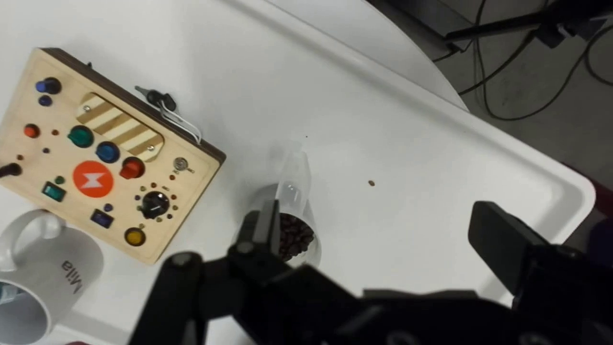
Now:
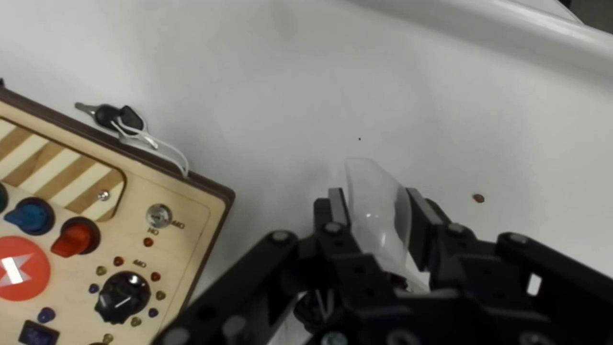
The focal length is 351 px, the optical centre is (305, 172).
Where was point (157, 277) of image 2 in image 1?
[174, 197]
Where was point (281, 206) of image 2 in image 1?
[252, 168]
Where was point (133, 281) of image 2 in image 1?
[159, 197]
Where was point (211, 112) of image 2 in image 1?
[218, 105]
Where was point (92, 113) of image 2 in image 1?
[145, 94]
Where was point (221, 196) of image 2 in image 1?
[218, 158]
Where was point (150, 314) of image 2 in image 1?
[168, 217]
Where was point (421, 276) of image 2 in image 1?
[328, 222]
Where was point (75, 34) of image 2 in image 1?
[140, 43]
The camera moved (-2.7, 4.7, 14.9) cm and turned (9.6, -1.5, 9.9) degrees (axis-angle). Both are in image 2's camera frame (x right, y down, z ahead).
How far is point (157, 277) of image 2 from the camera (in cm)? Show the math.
In image 1: (174, 197)
Lens distortion: small
Without the rotation = (174, 197) rotated by (-9.6, 1.5, -9.9) degrees = (192, 279)
Disparity in x = 192 - 157 = 35 px
Pixels from centre = 192 - 305 = -113 px
Depth = (focal length × move right - pixels from centre × move ahead) / disparity = (351 × (-2.7) - (-113) × 14.9) / 35 = (-947.7 - (-1683.7)) / 35 = 736 / 35 = 21.0 cm
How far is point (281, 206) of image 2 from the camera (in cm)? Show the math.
In image 1: (252, 168)
Lens distortion: small
Without the rotation = (252, 168) rotated by (-9.6, 1.5, -9.9) degrees = (266, 235)
Disparity in y = 235 - 206 = 29 px
Pixels from centre = 235 - 172 = 63 px
Depth = (focal length × move down - pixels from centre × move ahead) / disparity = (351 × 4.7 - 63 × 14.9) / 29 = (1649.7 - 938.7) / 29 = 711 / 29 = 24.5 cm
